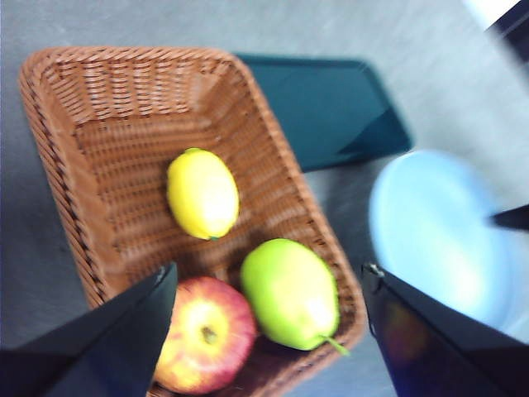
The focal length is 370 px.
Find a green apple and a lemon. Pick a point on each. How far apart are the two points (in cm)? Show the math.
Green apple: at (291, 291), depth ≈ 27.3 cm
Lemon: at (202, 194), depth ≈ 29.3 cm
Gap in the image plane ≈ 9.8 cm
Depth gap = 29.3 - 27.3 = 2.0 cm
Total distance = sqrt(gap in the image plane^2 + depth gap^2) = sqrt(9.8^2 + 2.0^2) = 10.0 cm
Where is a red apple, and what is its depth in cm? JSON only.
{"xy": [207, 335], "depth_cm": 24.1}
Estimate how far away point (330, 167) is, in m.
0.453
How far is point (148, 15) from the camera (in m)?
0.425
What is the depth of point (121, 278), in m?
0.273
